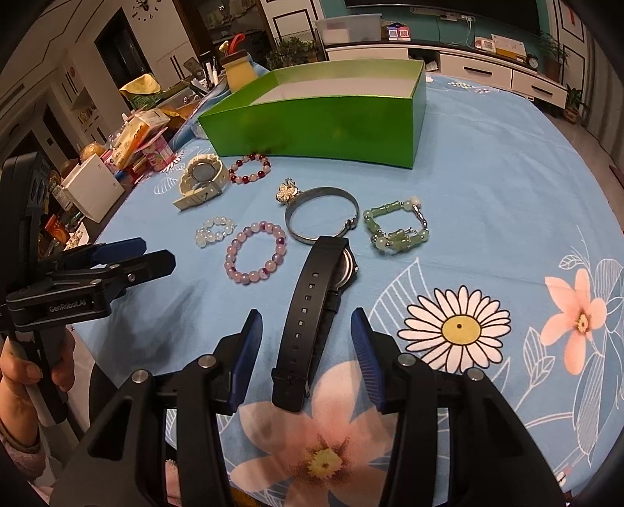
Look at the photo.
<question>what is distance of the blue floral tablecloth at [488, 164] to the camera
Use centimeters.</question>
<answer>18.8 cm</answer>
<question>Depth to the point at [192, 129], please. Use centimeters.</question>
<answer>40.1 cm</answer>
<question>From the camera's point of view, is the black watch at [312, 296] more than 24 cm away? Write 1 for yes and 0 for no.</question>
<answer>0</answer>
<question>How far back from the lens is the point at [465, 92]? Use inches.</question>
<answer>12.1 in</answer>
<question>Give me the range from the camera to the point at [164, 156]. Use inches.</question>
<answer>14.5 in</answer>
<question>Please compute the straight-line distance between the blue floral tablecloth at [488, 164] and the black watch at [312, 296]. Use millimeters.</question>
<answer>230 mm</answer>
